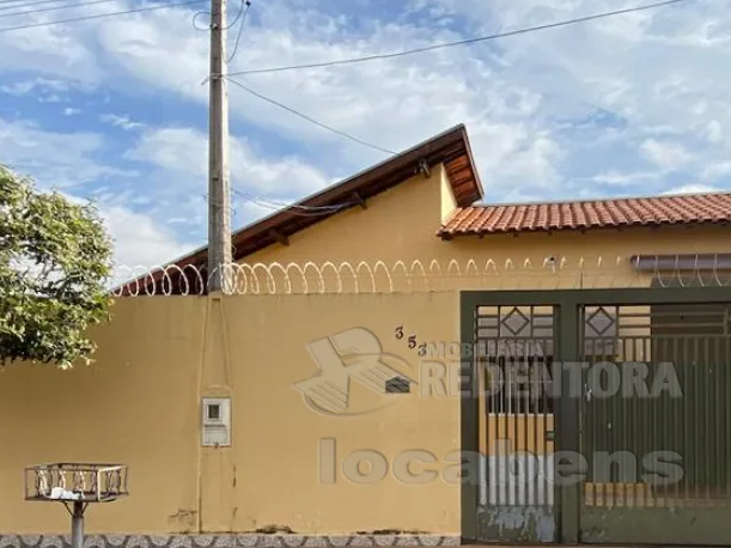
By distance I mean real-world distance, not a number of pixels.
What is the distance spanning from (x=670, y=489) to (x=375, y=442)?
2.90 meters

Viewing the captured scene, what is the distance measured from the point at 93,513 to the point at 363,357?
307cm

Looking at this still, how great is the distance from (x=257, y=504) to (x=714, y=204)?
30.0 feet

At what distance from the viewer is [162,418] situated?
309 inches

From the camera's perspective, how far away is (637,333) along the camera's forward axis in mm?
6977

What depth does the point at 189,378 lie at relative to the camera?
7858 millimetres

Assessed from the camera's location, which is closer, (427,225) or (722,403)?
(722,403)

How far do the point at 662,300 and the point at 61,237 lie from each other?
512 centimetres

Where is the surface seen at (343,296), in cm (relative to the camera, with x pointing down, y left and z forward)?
(25, 16, 767)

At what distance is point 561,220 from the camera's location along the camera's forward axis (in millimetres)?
12461

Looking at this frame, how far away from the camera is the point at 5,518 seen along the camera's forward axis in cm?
800

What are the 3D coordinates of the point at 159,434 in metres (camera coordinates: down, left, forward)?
(1.63, 1.97, 7.82)

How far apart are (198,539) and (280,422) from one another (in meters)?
1.39

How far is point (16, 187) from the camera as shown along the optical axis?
6515mm

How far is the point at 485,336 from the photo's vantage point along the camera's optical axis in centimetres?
740

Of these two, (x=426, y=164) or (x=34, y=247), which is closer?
(x=34, y=247)

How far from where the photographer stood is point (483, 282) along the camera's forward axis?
12.3m

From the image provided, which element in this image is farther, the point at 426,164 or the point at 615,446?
the point at 426,164

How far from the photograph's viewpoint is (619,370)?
6.94 meters

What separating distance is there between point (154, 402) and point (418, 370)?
2615 mm

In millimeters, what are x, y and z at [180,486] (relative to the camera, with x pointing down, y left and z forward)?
(2123, 1777, 7691)
